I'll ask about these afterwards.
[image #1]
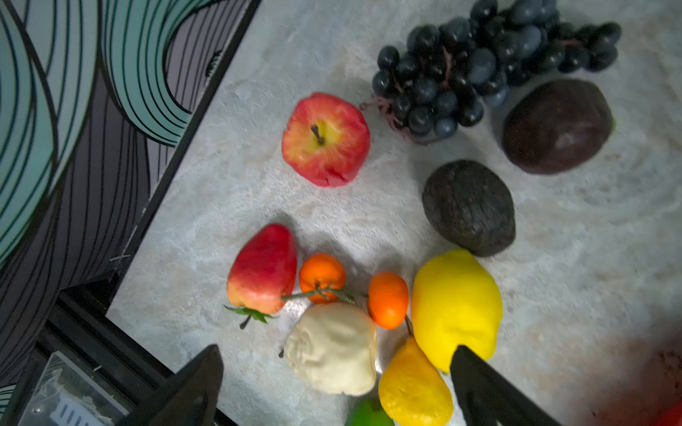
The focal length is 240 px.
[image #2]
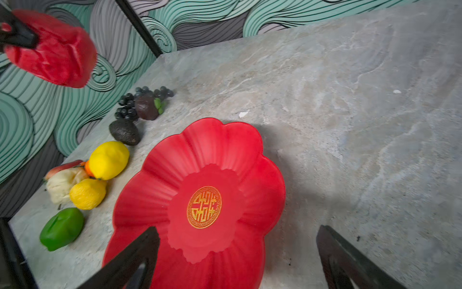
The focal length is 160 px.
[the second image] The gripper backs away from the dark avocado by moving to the right.
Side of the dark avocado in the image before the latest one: right.
